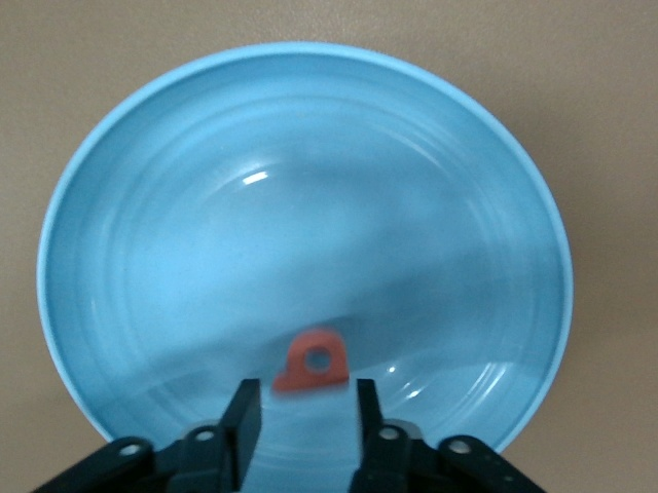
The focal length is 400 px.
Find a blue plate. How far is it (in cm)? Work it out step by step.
Position in the image: (278, 190)
Endpoints: (38, 267), (570, 267)
Span in the image = 570 - 38 = 532 px
Actual span ≈ 18.7 cm
Distance = focal length · actual span / span in the image = 400 · 18.7 / 532 = 14.1 cm
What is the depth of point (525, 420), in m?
0.16
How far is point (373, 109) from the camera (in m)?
0.14
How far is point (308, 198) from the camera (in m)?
0.15
